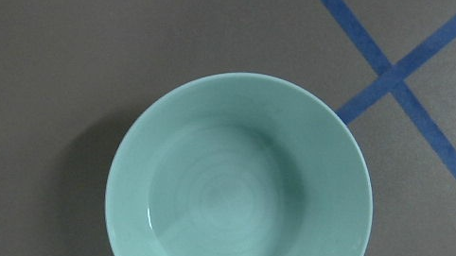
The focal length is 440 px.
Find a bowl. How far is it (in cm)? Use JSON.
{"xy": [239, 185], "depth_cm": 23.4}
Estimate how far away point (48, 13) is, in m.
0.23
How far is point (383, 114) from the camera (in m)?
0.24
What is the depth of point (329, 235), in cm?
21.6
